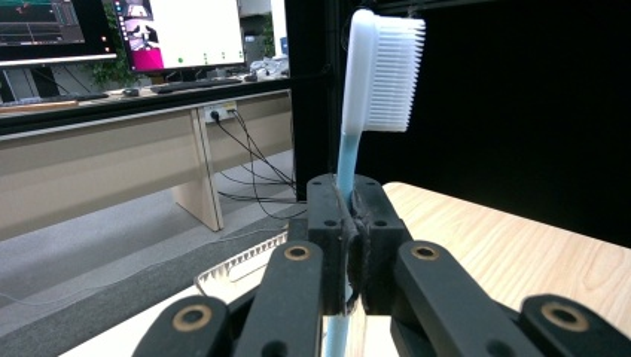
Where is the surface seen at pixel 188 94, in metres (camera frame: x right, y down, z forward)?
(-0.396, -0.263, 1.003)

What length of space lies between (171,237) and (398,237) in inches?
75.73

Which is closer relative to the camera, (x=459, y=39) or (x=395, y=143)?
(x=459, y=39)

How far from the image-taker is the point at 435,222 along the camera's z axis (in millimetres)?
513

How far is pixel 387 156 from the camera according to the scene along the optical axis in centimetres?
136.9

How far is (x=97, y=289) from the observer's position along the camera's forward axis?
1429 mm

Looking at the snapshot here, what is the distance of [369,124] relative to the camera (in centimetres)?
9.2

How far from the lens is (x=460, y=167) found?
44.65 inches

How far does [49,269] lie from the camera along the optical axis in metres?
1.576

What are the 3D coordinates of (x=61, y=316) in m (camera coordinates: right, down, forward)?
(-1.025, 0.555, 1.294)

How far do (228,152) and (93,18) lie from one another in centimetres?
85.0

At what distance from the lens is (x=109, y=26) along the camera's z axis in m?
1.511

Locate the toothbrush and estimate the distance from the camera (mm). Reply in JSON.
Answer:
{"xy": [377, 73], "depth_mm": 87}

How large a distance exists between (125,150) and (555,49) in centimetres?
153.2

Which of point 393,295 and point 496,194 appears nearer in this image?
point 393,295

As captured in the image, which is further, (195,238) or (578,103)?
(195,238)

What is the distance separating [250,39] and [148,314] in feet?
12.416

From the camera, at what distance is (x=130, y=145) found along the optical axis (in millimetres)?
1352
